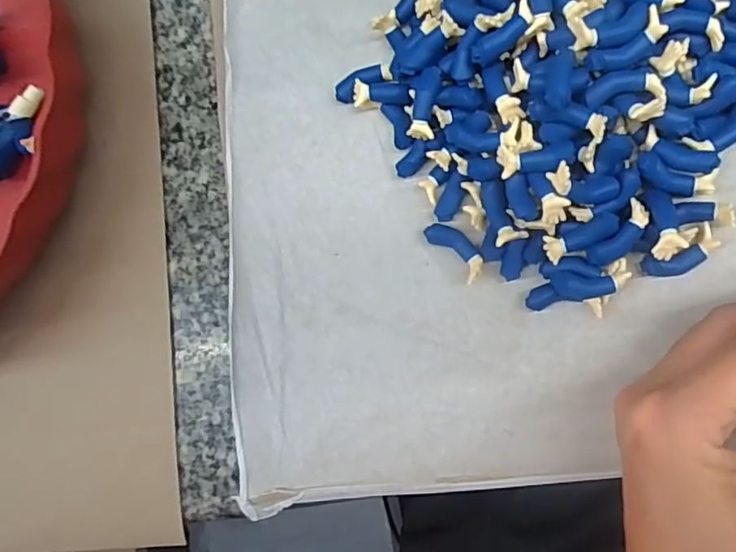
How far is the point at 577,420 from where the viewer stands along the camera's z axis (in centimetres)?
22.4

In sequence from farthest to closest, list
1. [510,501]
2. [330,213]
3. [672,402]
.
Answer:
1. [510,501]
2. [330,213]
3. [672,402]

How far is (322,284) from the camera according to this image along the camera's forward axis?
0.834 feet

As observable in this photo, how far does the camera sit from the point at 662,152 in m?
0.201

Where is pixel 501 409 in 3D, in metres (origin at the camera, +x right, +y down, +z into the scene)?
(0.055, 0.054, 0.231)

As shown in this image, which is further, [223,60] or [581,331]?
[223,60]

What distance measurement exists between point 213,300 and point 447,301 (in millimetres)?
104

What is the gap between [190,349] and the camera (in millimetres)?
265

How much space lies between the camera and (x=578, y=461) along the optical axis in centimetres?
22.3

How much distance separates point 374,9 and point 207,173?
105 millimetres

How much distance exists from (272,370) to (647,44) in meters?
0.196

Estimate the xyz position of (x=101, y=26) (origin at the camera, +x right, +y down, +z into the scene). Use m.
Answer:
(-0.125, -0.120, 0.286)

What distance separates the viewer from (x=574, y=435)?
8.81 inches

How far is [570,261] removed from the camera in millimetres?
216

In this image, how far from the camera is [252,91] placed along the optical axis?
0.261 metres

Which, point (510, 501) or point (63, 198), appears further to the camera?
point (510, 501)

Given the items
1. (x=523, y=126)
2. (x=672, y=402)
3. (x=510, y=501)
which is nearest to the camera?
(x=672, y=402)

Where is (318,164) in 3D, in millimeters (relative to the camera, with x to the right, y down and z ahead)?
(-20, -50, 255)

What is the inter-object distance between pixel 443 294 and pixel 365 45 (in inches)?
4.60

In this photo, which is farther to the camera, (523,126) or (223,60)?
(223,60)

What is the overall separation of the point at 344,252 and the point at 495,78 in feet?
0.317

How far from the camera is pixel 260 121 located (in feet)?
0.853

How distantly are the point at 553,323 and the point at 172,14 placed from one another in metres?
0.223
